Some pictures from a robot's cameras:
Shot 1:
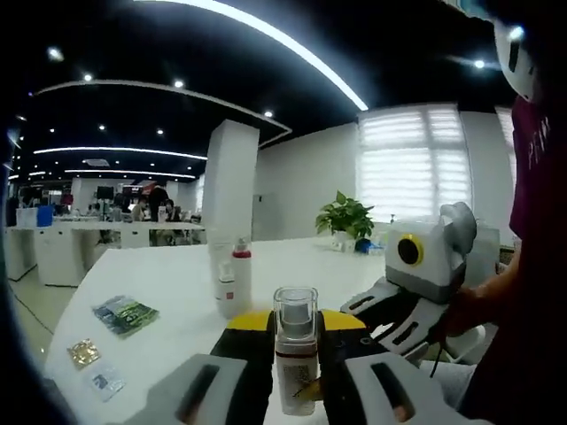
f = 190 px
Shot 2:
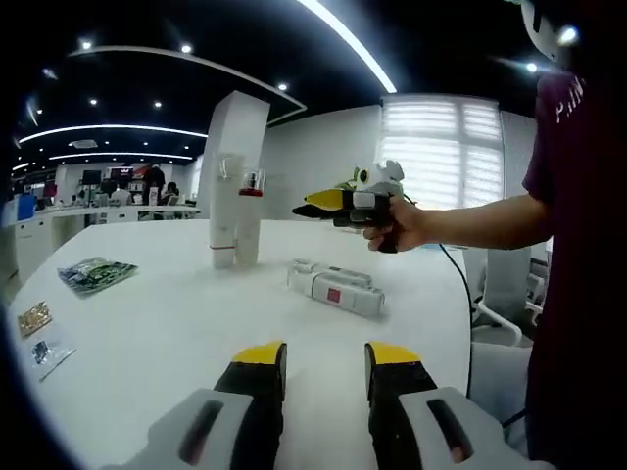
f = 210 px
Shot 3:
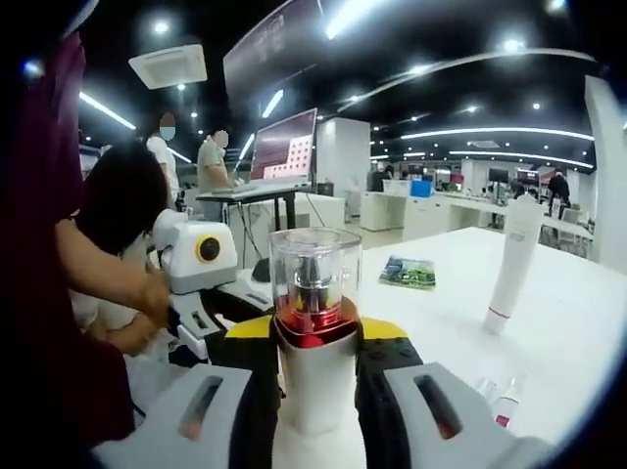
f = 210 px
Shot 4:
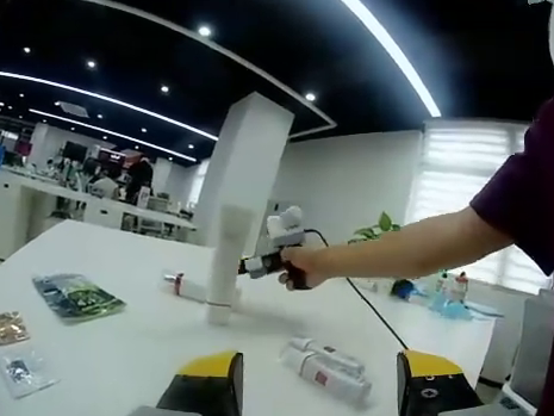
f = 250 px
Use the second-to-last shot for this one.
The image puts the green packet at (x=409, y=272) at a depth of 1.4 ft.
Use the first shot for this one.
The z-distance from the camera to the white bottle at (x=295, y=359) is 0.3 ft.
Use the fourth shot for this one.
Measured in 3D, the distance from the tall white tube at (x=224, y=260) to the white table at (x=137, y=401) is 0.8 ft.
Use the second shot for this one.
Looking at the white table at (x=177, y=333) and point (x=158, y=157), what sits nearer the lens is the white table at (x=177, y=333).
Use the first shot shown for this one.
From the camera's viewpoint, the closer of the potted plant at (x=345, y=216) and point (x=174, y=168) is the potted plant at (x=345, y=216).
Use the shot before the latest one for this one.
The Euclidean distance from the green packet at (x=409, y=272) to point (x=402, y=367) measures 1.3 ft.
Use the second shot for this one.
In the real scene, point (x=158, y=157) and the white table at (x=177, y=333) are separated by 22.7 ft, point to point.
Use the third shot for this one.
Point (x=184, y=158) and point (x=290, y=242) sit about 18.9 ft from each other.
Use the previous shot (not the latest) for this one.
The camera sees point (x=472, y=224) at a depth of 8.2 ft.
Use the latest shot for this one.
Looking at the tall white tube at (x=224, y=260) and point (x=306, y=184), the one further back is point (x=306, y=184).
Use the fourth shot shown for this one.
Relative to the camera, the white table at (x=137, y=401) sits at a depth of 0.5 ft.
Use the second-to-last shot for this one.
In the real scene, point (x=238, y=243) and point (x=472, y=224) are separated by 10.3 ft, point to point.
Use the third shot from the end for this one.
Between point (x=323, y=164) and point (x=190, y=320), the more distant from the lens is point (x=323, y=164).
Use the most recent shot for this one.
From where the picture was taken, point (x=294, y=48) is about 7.6 ft away.
